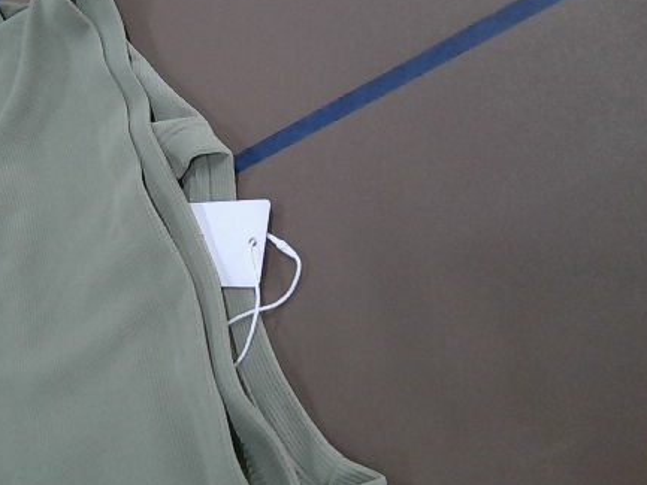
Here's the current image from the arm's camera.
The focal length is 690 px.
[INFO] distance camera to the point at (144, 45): 15 in.
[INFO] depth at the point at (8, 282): 14 in.
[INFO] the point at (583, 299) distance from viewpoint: 9 in.
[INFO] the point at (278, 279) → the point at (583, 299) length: 5 in.
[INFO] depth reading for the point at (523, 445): 9 in.
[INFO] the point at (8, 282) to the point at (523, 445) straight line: 11 in.
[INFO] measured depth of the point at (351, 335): 11 in.
